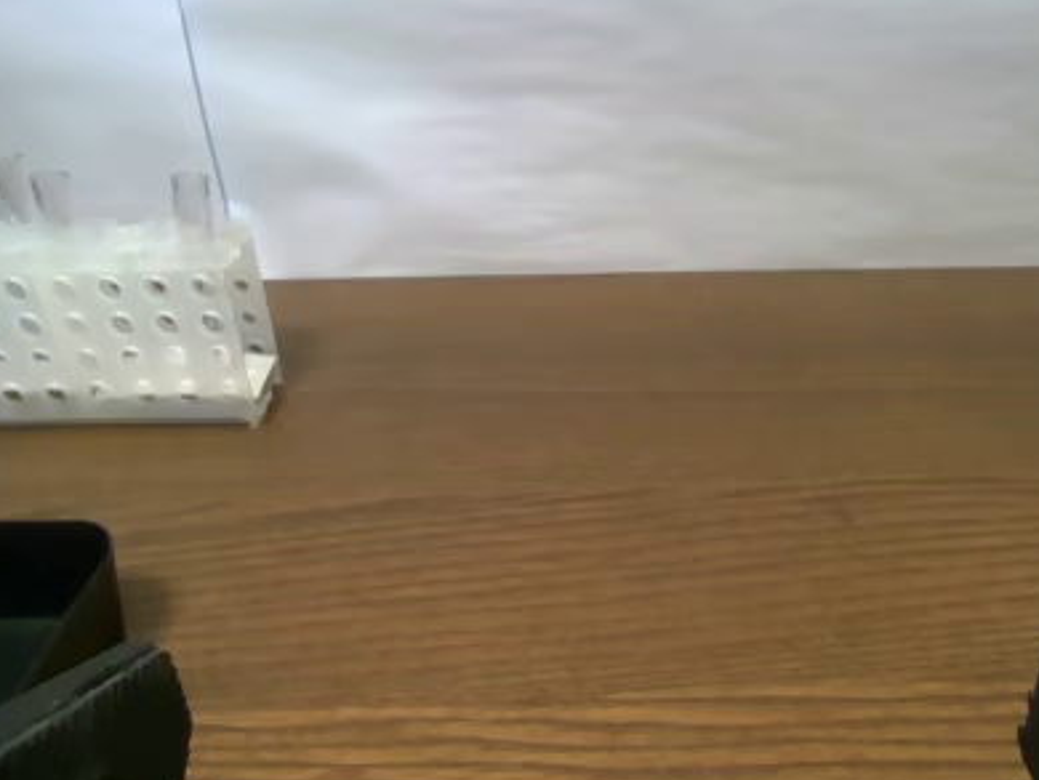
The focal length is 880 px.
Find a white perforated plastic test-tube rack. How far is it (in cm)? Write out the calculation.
Position in the image: (89, 320)
Endpoints: (58, 227), (61, 422)
Size in pixels = sqrt((61 - 58)^2 + (422 - 227)^2) = 195 px
Physical size: about 10.0 cm
Depth = focal length * physical size / size in pixels = 880 * 10.0 / 195 = 45.1 cm
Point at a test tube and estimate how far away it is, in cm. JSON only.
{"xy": [6, 166], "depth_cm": 55.5}
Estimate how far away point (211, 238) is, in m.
0.439
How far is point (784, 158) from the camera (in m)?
0.593
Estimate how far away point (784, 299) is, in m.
0.595
